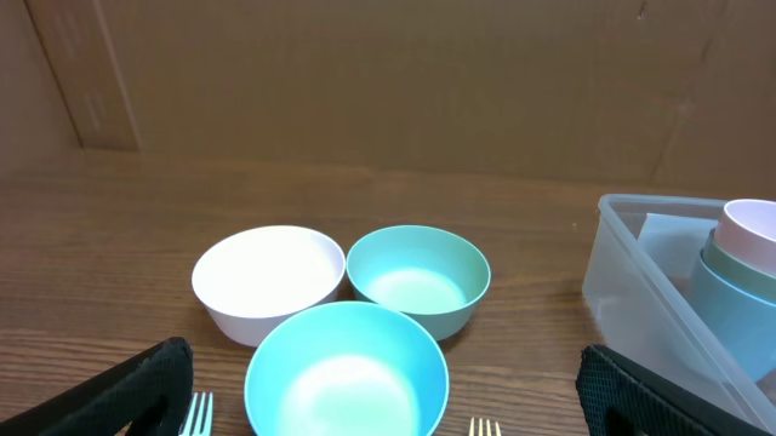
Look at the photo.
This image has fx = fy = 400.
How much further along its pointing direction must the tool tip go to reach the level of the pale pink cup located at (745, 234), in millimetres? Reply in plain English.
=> Looks like 146mm.
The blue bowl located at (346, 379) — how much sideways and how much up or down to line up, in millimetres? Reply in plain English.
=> 30mm to the left and 151mm down.
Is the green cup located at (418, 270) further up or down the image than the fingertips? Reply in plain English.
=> The green cup located at (418, 270) is further up in the image.
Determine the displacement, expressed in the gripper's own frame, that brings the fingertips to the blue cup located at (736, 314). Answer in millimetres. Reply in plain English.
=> The hand-frame displacement from the fingertips to the blue cup located at (736, 314) is 230mm to the right, 98mm down and 134mm forward.
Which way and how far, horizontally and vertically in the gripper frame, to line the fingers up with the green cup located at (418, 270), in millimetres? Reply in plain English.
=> The sideways and vertical offset from the gripper's axis to the green cup located at (418, 270) is 29mm to the right and 143mm down.
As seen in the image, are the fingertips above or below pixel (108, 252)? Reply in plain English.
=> The fingertips appear below pixel (108, 252) in the image.
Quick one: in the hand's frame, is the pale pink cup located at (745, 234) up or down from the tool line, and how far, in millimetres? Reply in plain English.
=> In gripper coordinates, the vertical correction needed to align with the pale pink cup located at (745, 234) is 44mm down.
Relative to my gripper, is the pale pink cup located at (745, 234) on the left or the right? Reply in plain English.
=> It's right for the pale pink cup located at (745, 234).
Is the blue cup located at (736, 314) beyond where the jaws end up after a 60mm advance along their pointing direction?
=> yes
